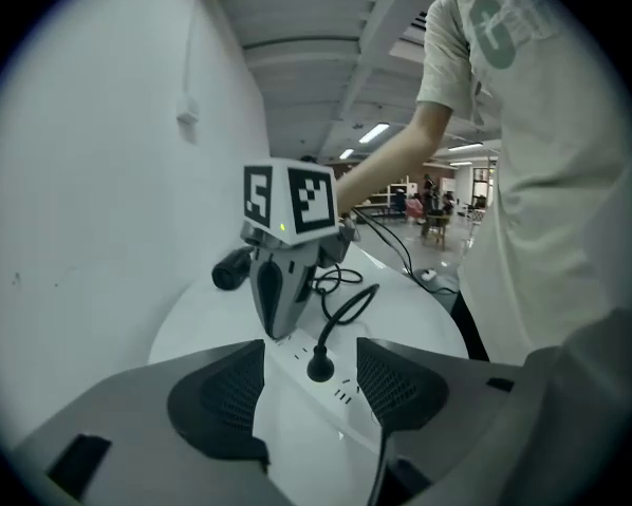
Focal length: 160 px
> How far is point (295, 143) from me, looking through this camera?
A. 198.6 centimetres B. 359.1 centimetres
B
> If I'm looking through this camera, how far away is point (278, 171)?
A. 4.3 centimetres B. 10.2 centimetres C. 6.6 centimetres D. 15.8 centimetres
B
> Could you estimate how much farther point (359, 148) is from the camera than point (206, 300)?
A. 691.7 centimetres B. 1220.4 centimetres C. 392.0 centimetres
C
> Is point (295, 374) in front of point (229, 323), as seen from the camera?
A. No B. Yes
B
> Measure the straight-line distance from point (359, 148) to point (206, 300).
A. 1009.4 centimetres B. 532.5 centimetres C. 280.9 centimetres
B
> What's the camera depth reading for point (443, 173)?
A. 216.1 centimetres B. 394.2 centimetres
B
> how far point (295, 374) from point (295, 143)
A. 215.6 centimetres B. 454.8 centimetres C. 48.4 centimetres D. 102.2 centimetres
B
